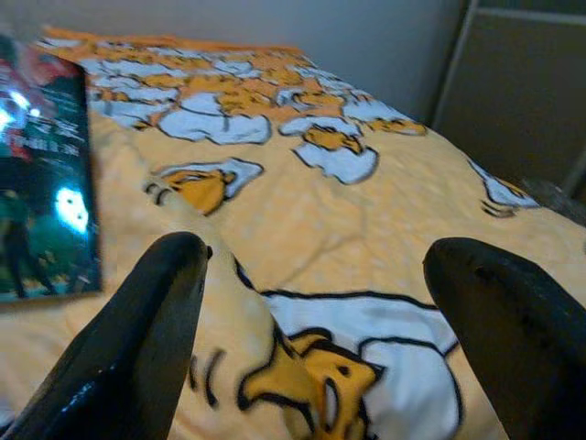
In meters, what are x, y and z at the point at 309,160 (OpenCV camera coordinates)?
(0.021, -0.077, 0.498)

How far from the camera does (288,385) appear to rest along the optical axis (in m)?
0.220

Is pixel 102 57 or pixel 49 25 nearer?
pixel 102 57

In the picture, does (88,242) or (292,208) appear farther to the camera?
(292,208)

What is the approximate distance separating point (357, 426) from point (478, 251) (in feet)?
0.672

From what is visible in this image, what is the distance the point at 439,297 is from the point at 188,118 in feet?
1.957

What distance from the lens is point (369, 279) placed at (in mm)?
327

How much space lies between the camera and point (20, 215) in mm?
240

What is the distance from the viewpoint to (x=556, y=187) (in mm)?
1001

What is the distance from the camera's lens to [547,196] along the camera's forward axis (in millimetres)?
1015

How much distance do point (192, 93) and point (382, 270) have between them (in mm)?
575

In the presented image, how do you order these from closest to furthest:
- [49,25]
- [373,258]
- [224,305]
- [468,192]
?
1. [224,305]
2. [373,258]
3. [468,192]
4. [49,25]

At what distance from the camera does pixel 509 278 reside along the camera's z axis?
0.071 metres

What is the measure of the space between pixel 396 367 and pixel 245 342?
11.6 centimetres

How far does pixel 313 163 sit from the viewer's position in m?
0.494

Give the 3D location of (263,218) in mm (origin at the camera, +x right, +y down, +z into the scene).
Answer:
(-31, 0, 380)

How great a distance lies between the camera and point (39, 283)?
236mm

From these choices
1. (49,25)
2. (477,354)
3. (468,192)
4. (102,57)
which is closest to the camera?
(477,354)

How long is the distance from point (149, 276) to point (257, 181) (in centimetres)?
37.2

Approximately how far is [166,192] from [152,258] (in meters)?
0.221

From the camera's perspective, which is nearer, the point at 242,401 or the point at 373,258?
the point at 242,401

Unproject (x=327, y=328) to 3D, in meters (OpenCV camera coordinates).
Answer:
(0.026, 0.083, 0.281)

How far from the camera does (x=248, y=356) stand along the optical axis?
22.2 cm
